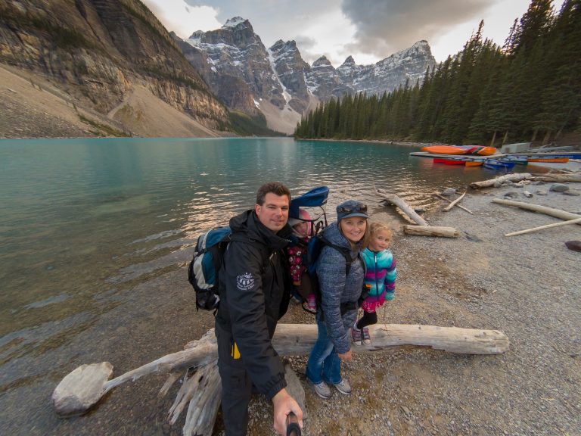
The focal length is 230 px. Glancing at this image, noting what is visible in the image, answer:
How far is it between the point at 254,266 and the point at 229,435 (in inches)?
92.4

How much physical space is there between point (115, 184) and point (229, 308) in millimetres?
26288

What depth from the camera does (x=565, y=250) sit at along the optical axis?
28.0 ft

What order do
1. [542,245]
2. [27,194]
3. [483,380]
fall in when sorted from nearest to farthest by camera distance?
[483,380], [542,245], [27,194]

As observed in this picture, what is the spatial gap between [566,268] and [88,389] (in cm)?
1311

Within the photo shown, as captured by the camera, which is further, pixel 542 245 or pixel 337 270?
pixel 542 245

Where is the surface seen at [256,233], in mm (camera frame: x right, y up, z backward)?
(-395, -182, -2650)

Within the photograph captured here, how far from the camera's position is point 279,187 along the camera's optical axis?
2.88 m

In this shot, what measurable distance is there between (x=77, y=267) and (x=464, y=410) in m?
12.0

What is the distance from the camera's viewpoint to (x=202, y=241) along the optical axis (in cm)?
301

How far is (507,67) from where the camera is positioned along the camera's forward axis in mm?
49656

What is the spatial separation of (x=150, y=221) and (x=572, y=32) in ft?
230

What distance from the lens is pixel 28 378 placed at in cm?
465

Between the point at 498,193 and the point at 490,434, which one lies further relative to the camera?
the point at 498,193

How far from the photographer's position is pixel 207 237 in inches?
117

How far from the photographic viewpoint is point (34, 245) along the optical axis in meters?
10.2

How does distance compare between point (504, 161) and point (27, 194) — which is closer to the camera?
point (27, 194)

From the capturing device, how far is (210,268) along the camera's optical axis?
2.84 m

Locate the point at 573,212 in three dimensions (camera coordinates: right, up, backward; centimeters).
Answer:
(1533, 31, -1225)

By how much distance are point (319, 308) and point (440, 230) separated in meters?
9.68

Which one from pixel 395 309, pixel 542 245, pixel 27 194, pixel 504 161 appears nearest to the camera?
pixel 395 309

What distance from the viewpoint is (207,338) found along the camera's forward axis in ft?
14.6

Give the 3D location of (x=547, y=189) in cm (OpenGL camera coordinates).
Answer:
(2019, 223, -1775)
